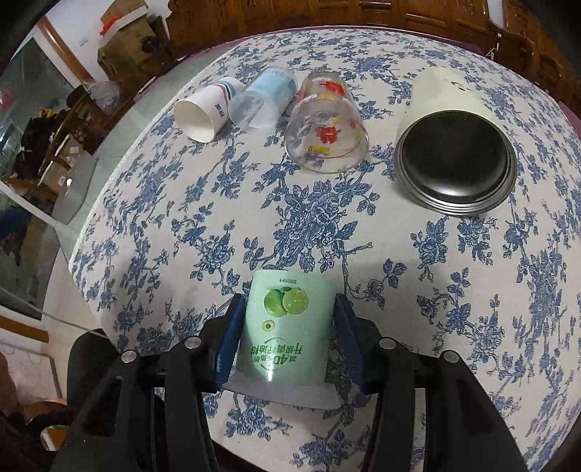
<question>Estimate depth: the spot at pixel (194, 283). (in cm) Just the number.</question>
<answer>18</answer>
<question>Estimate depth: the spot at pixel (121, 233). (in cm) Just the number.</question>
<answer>24</answer>
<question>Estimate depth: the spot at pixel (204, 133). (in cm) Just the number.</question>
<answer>25</answer>
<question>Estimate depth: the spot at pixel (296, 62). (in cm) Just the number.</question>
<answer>31</answer>
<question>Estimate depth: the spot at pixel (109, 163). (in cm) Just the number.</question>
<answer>38</answer>
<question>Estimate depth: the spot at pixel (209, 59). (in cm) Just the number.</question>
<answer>49</answer>
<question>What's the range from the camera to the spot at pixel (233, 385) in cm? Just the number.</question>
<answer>9</answer>
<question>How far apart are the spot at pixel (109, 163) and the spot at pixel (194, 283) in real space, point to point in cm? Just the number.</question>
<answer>47</answer>
